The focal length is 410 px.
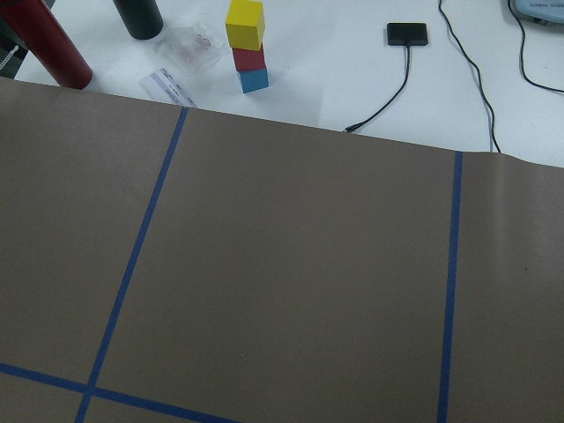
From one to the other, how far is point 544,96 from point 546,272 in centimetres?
36.5

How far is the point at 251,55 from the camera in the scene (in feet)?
2.213

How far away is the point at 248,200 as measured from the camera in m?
0.556

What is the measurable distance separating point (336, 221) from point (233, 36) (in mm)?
336

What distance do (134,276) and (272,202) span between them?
0.204 metres

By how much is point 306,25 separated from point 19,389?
73.6 cm

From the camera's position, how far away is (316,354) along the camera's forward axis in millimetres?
485

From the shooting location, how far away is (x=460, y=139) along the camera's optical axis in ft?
2.250

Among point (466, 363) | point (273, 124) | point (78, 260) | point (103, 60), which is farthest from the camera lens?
point (103, 60)

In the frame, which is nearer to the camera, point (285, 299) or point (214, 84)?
point (285, 299)

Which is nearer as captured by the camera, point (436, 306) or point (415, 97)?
point (436, 306)

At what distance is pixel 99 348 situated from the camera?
0.498 m

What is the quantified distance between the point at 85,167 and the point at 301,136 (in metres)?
0.313

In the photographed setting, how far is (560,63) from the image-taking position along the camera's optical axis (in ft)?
2.390

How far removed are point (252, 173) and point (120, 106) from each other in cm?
23.5

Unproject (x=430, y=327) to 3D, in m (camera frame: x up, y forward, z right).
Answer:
(-0.137, 0.490, 0.178)

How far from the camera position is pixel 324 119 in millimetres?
711

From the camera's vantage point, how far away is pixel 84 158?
590 millimetres

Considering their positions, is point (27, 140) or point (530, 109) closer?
point (27, 140)

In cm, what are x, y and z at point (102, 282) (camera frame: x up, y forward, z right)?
(-8.9, 52.6, -23.1)

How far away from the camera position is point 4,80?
2.121 feet

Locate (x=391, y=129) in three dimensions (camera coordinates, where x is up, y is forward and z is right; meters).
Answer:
(0.144, 0.699, 0.187)

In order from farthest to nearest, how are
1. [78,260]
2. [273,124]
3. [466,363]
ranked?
[273,124] > [78,260] > [466,363]
